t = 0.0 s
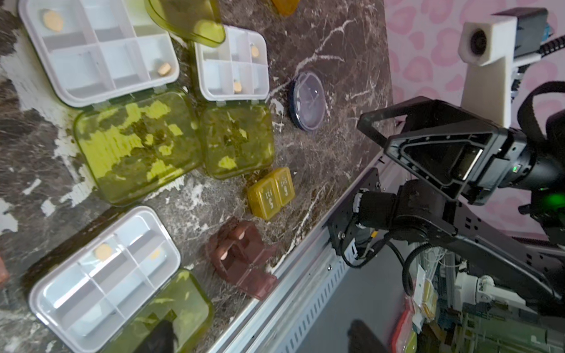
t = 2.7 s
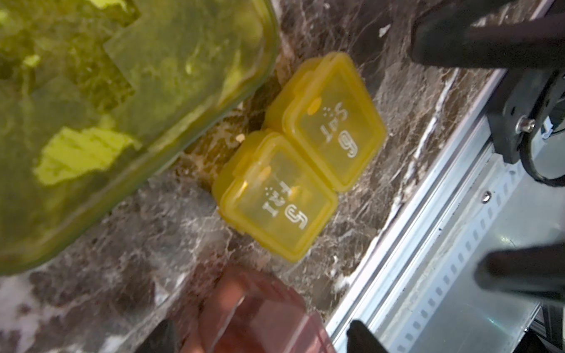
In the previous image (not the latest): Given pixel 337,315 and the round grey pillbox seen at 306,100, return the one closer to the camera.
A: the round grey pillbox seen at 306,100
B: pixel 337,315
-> A
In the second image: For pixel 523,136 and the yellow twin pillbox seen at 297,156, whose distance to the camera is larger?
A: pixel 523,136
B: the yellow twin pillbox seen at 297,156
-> A
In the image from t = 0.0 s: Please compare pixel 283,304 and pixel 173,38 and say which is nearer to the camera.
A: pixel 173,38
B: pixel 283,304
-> A
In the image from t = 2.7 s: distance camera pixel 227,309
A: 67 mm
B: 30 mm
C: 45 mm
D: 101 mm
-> D
